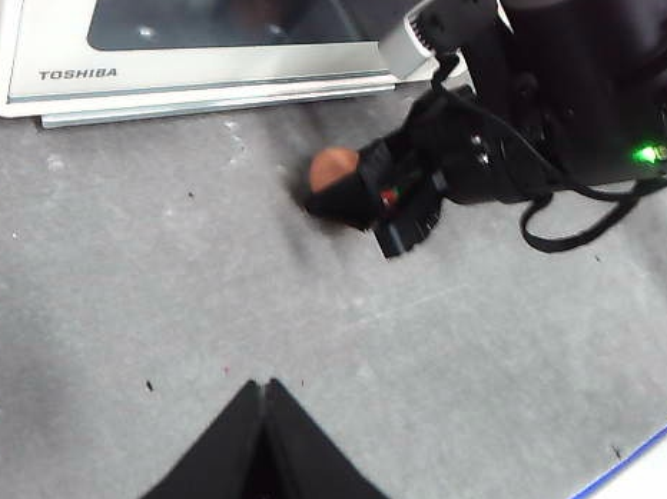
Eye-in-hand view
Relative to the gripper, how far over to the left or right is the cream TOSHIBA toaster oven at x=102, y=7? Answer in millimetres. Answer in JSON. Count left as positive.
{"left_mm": 74}
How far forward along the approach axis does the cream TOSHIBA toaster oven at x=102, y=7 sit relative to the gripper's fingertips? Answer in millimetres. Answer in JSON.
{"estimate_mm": 207}
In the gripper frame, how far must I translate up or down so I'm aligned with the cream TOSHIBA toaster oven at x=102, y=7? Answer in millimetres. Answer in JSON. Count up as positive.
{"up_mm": 67}
